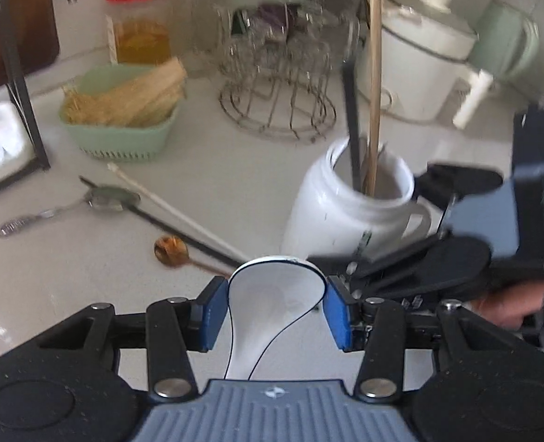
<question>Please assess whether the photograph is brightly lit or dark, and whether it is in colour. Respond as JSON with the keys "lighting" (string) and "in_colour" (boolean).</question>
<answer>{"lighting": "bright", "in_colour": true}</answer>
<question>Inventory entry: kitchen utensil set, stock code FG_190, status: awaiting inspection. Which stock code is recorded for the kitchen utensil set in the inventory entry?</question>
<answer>The recorded stock code is FG_190.</answer>
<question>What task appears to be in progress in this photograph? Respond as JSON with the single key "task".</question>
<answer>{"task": "apparently sorting or placing utensils into a holder"}</answer>
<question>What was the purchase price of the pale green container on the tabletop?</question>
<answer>The purchase price of the container cannot be determined from the photograph.</answer>
<question>what depth is the white chopstick at (169, 208) at</question>
<answer>33.7 centimeters from the camera.</answer>
